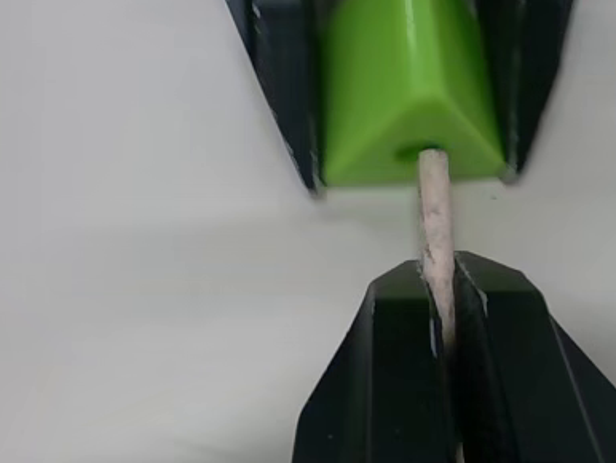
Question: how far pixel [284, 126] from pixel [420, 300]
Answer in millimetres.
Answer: 40 mm

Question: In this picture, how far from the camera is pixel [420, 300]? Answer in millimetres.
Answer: 77 mm

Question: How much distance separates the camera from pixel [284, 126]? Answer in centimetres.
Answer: 10.1 cm

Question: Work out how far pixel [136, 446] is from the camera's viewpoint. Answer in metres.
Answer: 0.097 m

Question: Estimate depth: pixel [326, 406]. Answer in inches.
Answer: 2.7 in

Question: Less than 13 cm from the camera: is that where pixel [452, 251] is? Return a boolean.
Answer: True

